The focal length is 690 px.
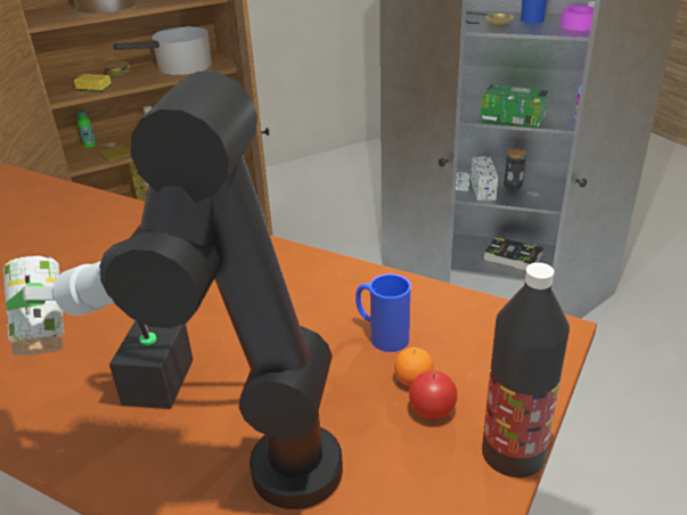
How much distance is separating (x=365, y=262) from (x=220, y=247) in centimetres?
68.7

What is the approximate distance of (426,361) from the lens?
41.66 inches

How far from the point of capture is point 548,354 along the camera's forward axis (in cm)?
81.2

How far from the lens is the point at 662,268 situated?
2674 mm

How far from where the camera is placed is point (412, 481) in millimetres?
934

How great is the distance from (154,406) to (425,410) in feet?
1.362

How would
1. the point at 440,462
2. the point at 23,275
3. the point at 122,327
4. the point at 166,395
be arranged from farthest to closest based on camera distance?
the point at 122,327 > the point at 166,395 > the point at 440,462 > the point at 23,275

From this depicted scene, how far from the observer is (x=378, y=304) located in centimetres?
110.6

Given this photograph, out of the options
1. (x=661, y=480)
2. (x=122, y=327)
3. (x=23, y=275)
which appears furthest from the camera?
(x=661, y=480)

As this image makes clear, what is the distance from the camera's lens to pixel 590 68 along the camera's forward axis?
5.909 feet

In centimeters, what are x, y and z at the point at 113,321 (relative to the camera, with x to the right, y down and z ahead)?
(-41.7, 11.7, 125.1)

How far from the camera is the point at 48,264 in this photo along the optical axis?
850mm

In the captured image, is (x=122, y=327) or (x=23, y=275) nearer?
(x=23, y=275)

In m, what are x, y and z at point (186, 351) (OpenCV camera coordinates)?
(-0.255, 0.152, 1.117)

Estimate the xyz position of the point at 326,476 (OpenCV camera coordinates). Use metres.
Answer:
(-0.022, 0.288, 0.903)

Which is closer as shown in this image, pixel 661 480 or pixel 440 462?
pixel 440 462

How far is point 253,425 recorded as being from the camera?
0.836 meters

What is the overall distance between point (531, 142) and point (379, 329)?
170.7cm

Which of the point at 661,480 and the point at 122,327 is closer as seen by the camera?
the point at 122,327

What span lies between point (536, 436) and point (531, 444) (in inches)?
0.57

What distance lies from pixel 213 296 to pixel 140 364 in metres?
0.302

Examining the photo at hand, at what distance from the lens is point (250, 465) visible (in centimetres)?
92.7

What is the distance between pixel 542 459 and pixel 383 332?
32.4 cm
